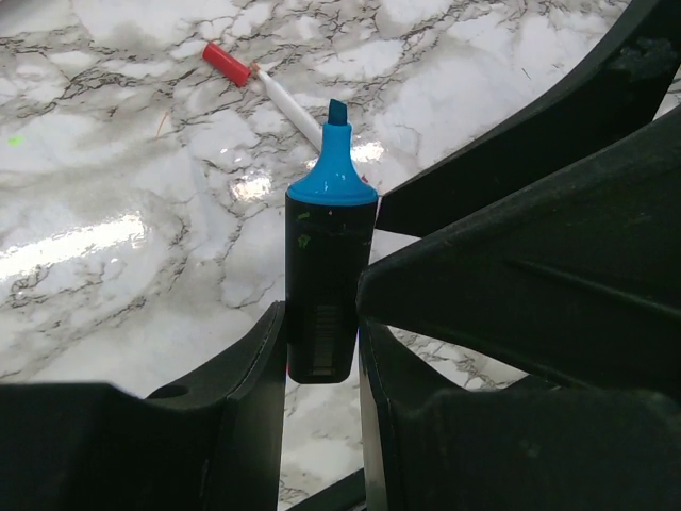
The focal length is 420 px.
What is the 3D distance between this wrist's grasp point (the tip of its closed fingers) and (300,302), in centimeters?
1.7

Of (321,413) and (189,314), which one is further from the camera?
(321,413)

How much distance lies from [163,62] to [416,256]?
24.8 centimetres

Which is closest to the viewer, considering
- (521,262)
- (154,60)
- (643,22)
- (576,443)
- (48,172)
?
(576,443)

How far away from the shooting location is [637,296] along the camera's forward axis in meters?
0.078

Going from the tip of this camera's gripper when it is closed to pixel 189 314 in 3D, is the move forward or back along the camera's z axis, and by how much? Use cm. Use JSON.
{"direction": "forward", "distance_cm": 11.9}

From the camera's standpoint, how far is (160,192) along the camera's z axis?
0.262 meters

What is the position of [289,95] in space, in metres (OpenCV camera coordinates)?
(-0.036, -0.113, 0.283)

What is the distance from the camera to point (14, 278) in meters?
0.234

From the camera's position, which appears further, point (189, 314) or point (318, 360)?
point (189, 314)

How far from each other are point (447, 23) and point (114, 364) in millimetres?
353

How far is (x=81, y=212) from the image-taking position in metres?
0.246

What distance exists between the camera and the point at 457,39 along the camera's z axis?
1.124 ft

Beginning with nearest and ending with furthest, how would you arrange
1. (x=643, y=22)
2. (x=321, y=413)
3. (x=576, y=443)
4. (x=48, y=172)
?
(x=576, y=443)
(x=643, y=22)
(x=48, y=172)
(x=321, y=413)

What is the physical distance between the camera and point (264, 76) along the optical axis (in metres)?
0.278

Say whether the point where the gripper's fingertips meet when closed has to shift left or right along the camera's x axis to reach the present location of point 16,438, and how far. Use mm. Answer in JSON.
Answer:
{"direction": "left", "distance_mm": 19}

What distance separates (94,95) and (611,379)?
0.951 feet

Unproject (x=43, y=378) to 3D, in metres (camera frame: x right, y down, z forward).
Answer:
(-0.174, 0.068, 0.239)

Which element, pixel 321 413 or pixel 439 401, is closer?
pixel 439 401

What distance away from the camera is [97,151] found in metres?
0.249

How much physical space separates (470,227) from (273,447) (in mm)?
71

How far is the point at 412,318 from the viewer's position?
9.8 cm

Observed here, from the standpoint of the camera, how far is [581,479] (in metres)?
0.030

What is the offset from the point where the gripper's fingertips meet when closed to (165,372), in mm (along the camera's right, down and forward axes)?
(-106, 52, 114)

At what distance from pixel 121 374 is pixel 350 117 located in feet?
0.760

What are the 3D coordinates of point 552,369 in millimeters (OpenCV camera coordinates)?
(45, 23, 89)

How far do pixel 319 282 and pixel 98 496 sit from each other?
95mm
